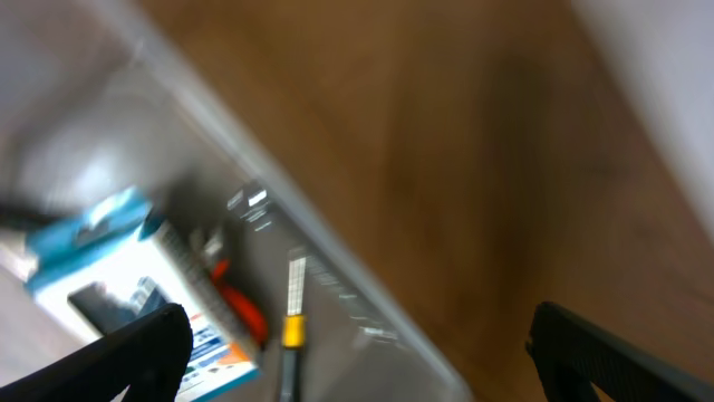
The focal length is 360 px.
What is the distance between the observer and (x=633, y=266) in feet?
1.318

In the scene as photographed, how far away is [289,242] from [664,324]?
447 millimetres

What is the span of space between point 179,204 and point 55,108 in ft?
0.347

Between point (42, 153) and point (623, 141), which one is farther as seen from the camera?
point (623, 141)

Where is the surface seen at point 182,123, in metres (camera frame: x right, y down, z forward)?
(-0.131, -0.058, 0.276)

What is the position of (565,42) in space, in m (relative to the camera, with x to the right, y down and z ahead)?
(0.212, -0.157, 0.360)

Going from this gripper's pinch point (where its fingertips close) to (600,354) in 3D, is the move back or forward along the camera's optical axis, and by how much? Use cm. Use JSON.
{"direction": "back", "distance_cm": 2.6}

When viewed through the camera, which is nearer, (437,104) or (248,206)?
(248,206)

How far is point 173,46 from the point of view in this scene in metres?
0.271

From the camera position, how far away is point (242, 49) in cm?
28.4

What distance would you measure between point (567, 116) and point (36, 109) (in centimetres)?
45.6

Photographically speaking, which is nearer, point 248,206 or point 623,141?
point 248,206

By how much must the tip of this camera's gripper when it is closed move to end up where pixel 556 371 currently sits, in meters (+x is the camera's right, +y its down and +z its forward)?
(0.048, 0.006, -0.010)

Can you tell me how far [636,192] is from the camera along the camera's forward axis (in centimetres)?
39.6

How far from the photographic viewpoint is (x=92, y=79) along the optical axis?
25.9 cm

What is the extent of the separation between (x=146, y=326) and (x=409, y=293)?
281 millimetres

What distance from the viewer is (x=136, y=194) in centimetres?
27.0

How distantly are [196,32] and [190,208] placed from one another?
13.4cm

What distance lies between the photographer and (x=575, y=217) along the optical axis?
1.238ft

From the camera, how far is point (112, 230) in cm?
23.1

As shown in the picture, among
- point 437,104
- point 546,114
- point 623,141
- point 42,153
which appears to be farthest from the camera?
point 623,141

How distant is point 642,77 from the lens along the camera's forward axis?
38.7 cm

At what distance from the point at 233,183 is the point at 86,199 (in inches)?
4.11

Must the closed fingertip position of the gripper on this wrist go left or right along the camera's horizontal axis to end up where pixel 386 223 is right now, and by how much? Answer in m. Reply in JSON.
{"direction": "right", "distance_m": 0.029}

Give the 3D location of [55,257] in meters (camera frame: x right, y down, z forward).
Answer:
(-0.188, 0.037, 0.226)

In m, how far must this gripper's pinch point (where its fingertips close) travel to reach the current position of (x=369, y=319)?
0.242

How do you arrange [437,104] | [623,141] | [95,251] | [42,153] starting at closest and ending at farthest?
[95,251], [42,153], [437,104], [623,141]
